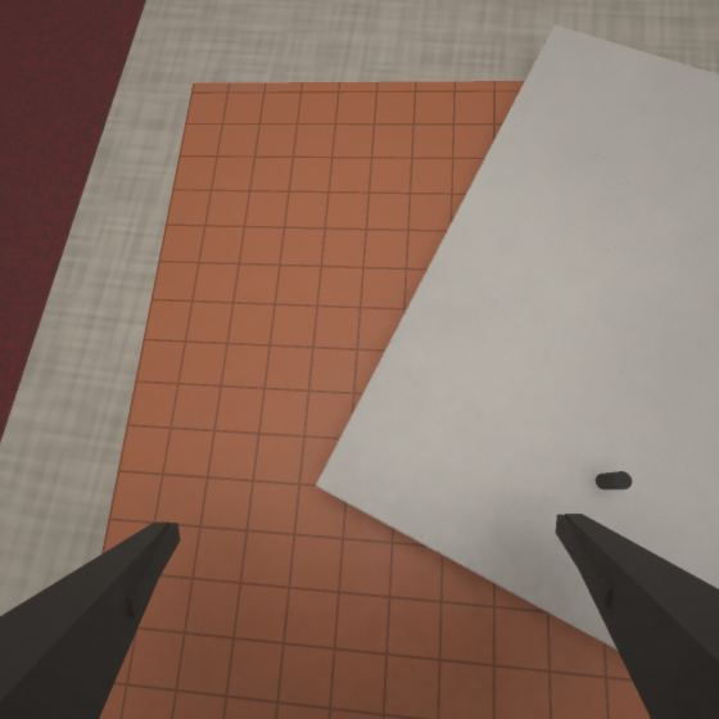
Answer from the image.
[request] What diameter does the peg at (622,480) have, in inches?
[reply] 0.2 inches.
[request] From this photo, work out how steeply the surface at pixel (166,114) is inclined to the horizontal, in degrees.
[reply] 0 deg.
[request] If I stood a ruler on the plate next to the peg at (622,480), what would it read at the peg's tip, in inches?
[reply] 0.5 inches.
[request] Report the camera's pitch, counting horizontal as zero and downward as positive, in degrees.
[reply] 74 deg.
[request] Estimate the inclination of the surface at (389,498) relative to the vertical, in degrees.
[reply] 90 deg.
